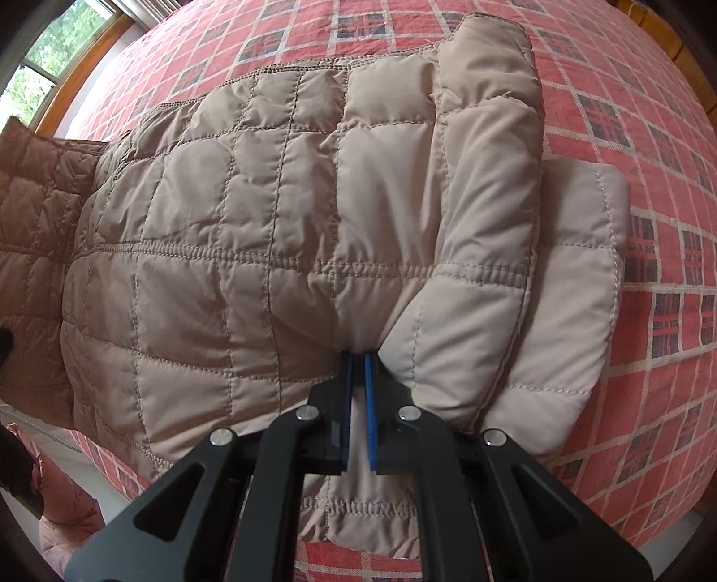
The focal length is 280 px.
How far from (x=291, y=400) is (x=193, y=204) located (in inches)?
4.38

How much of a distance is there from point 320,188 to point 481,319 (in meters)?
0.086

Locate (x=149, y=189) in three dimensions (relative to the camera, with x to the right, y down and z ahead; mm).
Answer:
(-134, -66, 126)

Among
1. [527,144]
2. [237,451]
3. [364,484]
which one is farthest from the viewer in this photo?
[364,484]

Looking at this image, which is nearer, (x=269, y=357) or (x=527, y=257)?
(x=527, y=257)

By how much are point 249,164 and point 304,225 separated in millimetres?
48

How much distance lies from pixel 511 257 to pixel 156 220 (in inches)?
6.98

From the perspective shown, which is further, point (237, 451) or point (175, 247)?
point (175, 247)

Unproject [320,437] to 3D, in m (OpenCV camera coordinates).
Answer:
(-0.012, 0.040, 0.071)

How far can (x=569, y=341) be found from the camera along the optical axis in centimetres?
8.5

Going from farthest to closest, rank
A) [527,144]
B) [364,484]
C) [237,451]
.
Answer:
[364,484], [527,144], [237,451]

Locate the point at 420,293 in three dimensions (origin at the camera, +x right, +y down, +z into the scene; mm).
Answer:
(22, -1, 108)

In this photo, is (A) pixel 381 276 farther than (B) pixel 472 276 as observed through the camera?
Yes

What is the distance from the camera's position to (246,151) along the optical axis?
0.395 ft

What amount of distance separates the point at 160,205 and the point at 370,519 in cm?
20.4

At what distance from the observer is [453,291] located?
0.095m

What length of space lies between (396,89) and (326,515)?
0.215 metres

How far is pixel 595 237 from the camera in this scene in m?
0.086

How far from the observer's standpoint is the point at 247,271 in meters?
0.118

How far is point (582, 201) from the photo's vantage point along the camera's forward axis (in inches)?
3.47

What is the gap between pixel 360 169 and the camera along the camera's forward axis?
11.3cm

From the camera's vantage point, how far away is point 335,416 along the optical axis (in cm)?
7.9

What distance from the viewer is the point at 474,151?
0.091 m
